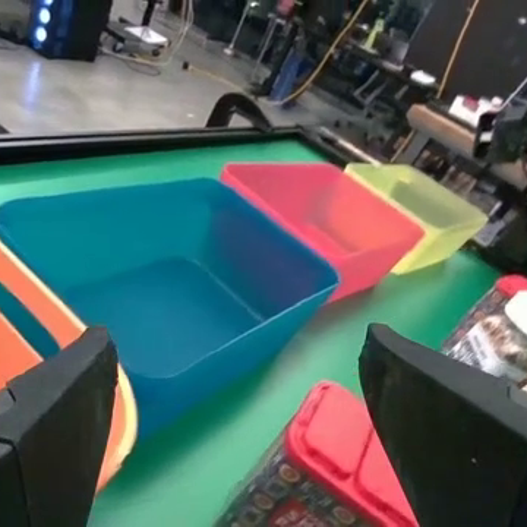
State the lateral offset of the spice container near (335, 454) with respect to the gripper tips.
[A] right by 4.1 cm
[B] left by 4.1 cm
A
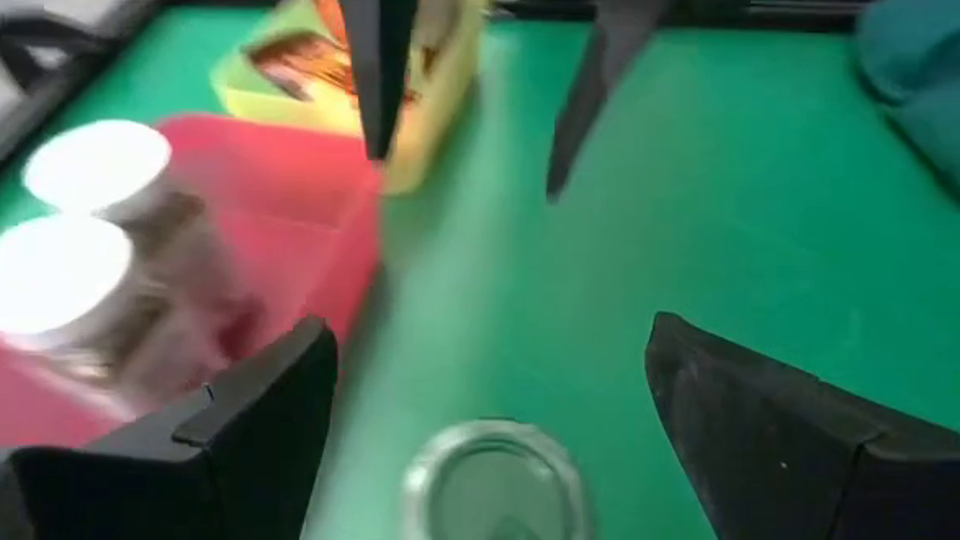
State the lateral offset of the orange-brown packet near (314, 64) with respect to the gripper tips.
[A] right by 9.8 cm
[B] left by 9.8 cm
B
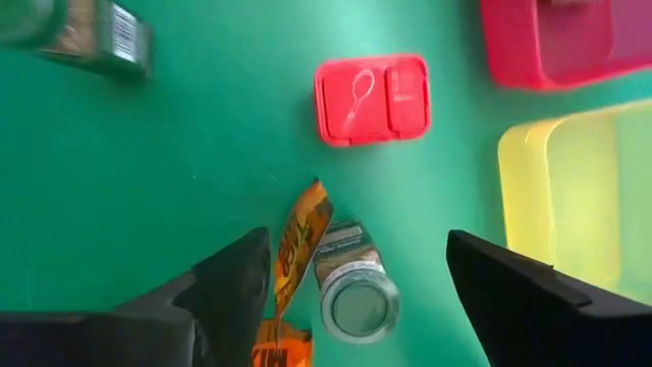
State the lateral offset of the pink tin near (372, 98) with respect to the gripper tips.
Right by 1.4 cm
